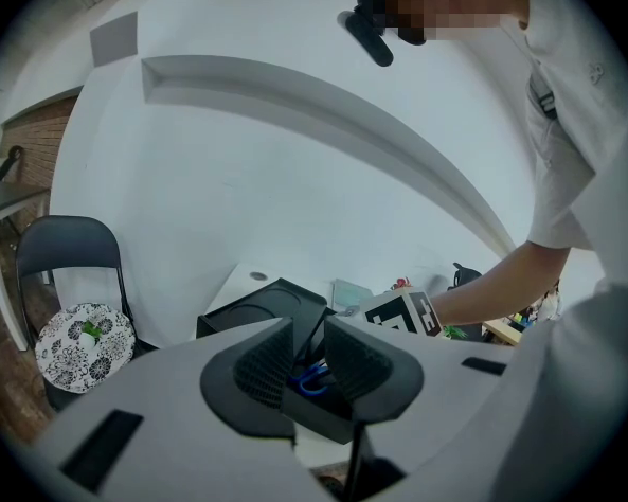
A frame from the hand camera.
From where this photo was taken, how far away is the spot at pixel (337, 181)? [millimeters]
The depth is 620 millimeters.
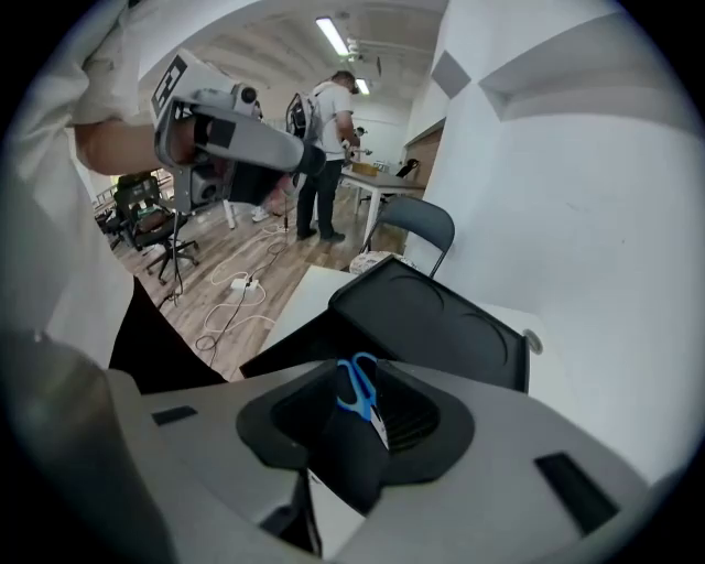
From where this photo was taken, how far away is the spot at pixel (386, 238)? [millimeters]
The depth is 2220 millimeters.
